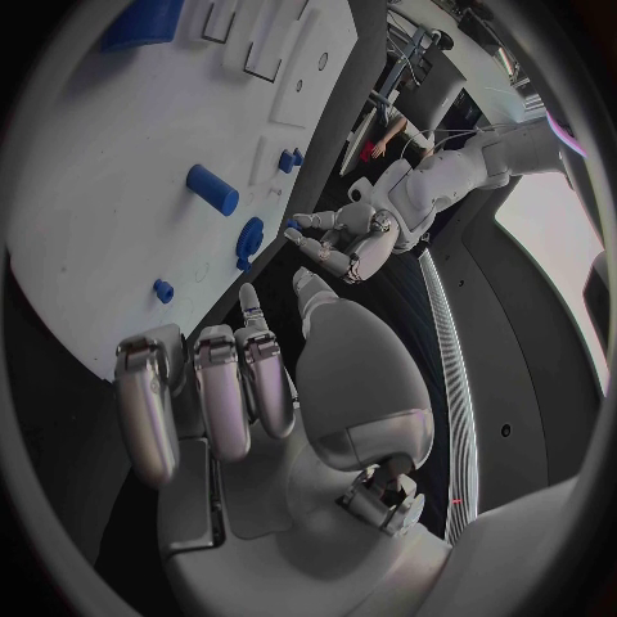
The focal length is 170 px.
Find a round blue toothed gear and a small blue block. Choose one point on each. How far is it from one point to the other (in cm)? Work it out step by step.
Round blue toothed gear: at (250, 241), depth ≈ 24.7 cm
Small blue block: at (199, 180), depth ≈ 9.0 cm
Offset in the image plane ≈ 1.9 cm
Depth offset = 24.7 − 9.0 = 15.7 cm
Distance = √(offset in the image plane² + depth offset²) = √(1.9² + 15.7²) = 15.8 cm
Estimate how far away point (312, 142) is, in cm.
29.5
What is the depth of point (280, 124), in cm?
16.2
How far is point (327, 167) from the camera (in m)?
0.528
